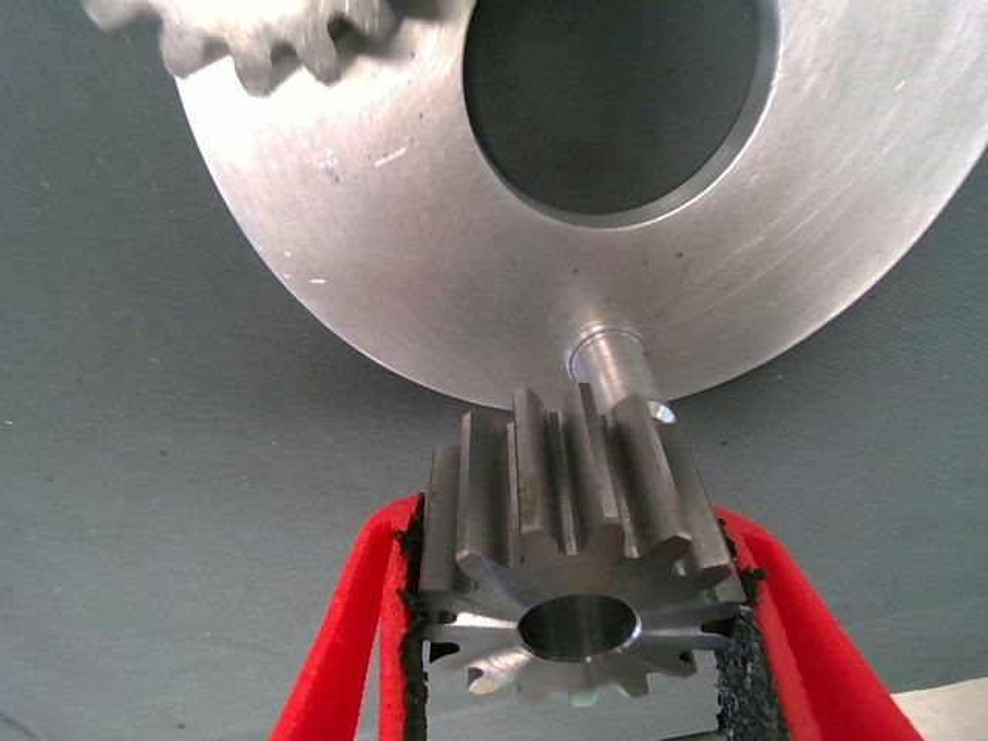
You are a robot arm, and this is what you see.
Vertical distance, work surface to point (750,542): 0.059 m
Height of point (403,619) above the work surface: 0.066 m
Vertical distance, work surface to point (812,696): 0.079 m
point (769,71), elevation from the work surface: 0.000 m
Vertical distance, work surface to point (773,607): 0.069 m
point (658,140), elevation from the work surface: 0.000 m
